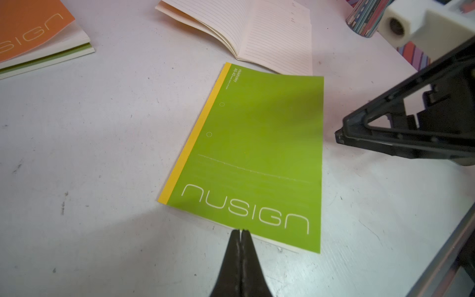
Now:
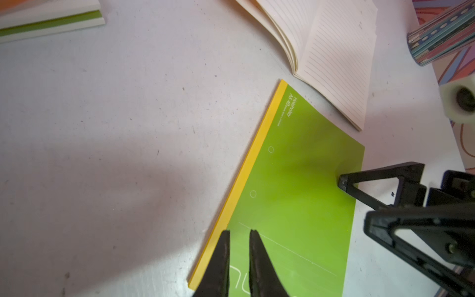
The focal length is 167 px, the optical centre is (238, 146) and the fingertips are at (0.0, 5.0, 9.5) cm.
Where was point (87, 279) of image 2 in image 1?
[80, 196]
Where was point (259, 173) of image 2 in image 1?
[213, 120]
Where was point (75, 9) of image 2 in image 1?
[74, 44]
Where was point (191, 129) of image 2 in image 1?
[155, 100]
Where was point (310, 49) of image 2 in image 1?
[248, 40]
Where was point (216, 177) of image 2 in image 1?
[178, 129]
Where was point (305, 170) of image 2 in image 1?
[258, 114]
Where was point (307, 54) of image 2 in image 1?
[245, 44]
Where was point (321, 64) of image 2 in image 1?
[260, 48]
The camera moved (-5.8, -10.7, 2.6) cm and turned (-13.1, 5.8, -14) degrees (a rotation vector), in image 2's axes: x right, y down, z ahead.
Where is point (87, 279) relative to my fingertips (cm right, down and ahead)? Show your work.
In image 1: (80, 196)
Lens distortion: small
With the camera's turn undone = (80, 196) rotated by (13.1, -5.8, 14) degrees = (44, 115)
Disparity in y = 115 - 279 = -164 px
Pixels from centre = 115 - 146 = -31 px
Depth = (focal length * move down - pixels from centre * move ahead) / disparity = (167 * (-10.7) - (-31) * 2.6) / (-164) = (-1786.9 - (-80.6)) / (-164) = -1706.3 / (-164) = 10.4 cm
Right of the camera ~ -9.5 cm
Down from the camera ~ 7.8 cm
Offset = (right, down, depth) - fingertips = (-9.5, 7.8, 10.4) - (0.0, 5.0, 9.5) = (-9.5, 2.8, 0.9) cm
Would closing now pinch that exact spot? no
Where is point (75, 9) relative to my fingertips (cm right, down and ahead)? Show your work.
In image 1: (74, 44)
Lens distortion: small
With the camera's turn undone = (74, 44) rotated by (13.1, -5.8, 14) degrees = (36, -96)
Disparity in y = -96 - 9 = -105 px
Pixels from centre = -96 - 146 = -242 px
Depth = (focal length * move down - pixels from centre * move ahead) / disparity = (167 * (-10.7) - (-242) * 2.6) / (-105) = (-1786.9 - (-629.2)) / (-105) = -1157.7 / (-105) = 11.0 cm
Right of the camera ~ -10.8 cm
Down from the camera ~ -8.5 cm
Offset = (right, down, depth) - fingertips = (-10.8, -8.5, 11.0) - (0.0, 5.0, 9.5) = (-10.8, -13.5, 1.5) cm
Would closing now pinch that exact spot? no
